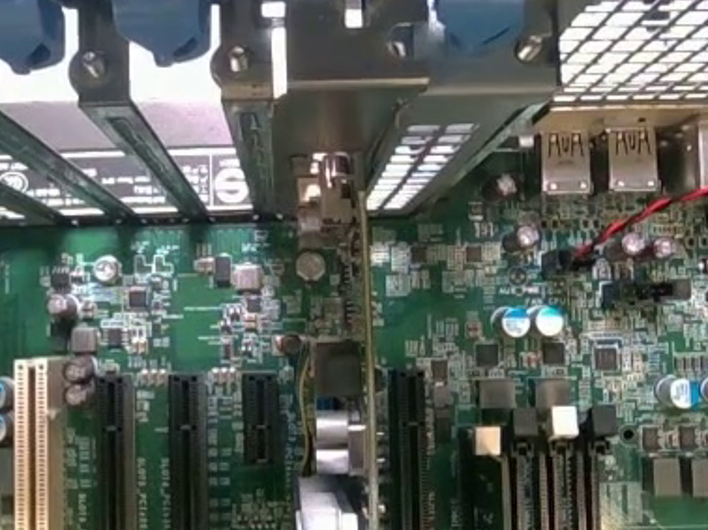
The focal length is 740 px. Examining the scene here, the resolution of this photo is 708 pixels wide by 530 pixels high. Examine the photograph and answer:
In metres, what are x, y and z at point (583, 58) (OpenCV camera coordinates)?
(0.046, -0.042, 0.156)

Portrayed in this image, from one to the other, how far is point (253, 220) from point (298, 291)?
2.4 cm

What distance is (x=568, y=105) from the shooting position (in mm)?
188

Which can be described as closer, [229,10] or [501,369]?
[229,10]

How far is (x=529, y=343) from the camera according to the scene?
21.5 centimetres

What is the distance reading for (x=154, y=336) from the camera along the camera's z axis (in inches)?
8.11

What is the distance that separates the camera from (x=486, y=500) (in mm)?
199

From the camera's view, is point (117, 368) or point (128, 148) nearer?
point (128, 148)

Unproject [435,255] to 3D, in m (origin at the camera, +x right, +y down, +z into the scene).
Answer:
(0.023, -0.003, 0.215)

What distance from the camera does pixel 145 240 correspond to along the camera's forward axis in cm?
20.8

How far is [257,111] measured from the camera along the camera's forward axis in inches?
4.30

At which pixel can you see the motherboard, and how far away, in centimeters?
(143, 313), 20.6 centimeters

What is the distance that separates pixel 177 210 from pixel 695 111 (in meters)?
0.14

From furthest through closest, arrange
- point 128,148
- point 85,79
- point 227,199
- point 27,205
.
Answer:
point 227,199 > point 27,205 > point 128,148 > point 85,79

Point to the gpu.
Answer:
(332, 454)

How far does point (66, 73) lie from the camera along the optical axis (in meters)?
0.10

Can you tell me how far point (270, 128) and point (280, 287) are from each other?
9.6cm

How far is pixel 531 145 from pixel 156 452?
0.431 feet

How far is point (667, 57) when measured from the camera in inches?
6.21
